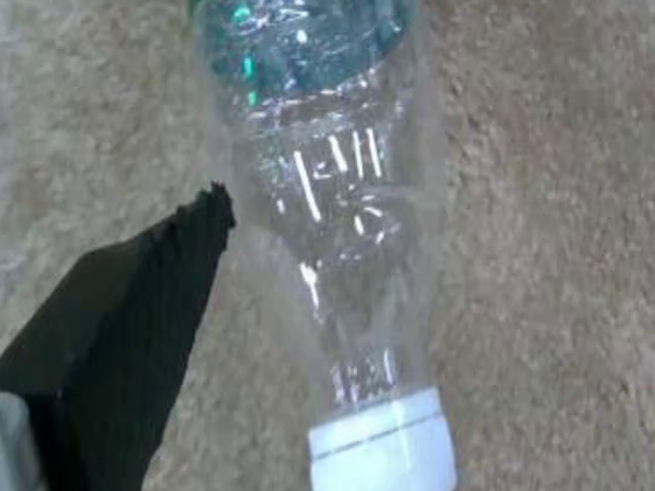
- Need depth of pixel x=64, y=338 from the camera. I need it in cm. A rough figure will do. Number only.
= 8
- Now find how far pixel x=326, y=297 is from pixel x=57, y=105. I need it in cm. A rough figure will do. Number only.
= 11
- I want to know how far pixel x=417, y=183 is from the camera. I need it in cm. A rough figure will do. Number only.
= 14
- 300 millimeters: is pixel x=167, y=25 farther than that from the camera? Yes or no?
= No.
